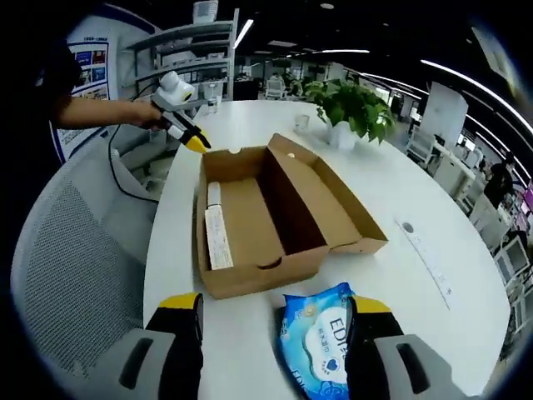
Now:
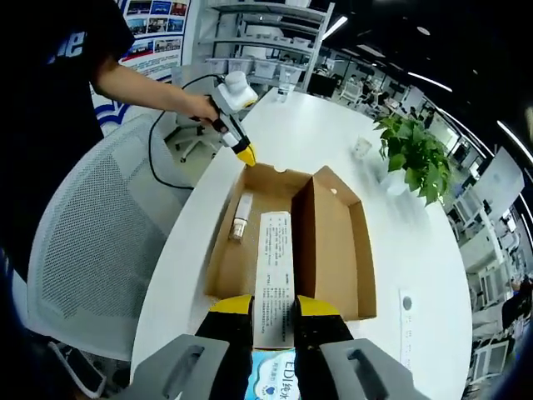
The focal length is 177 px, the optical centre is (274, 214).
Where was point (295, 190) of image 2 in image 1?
[256, 167]
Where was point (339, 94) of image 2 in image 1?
[264, 95]
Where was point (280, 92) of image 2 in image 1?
[209, 104]
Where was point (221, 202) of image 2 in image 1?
[190, 203]
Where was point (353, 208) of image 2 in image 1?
[316, 166]
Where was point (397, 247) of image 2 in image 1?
[371, 186]
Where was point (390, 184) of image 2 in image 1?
[339, 140]
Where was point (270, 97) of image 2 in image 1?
[202, 112]
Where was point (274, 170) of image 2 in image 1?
[230, 153]
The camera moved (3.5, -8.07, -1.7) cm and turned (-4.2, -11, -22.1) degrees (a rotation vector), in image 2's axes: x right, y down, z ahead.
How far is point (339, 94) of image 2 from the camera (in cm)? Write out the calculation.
Match in image 1: (264, 95)
Lens distortion: too large to triangulate
Estimated depth ≈ 367.4 cm
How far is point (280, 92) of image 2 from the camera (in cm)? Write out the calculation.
Match in image 1: (209, 104)
Lens distortion: too large to triangulate
Estimated depth ≈ 92.4 cm
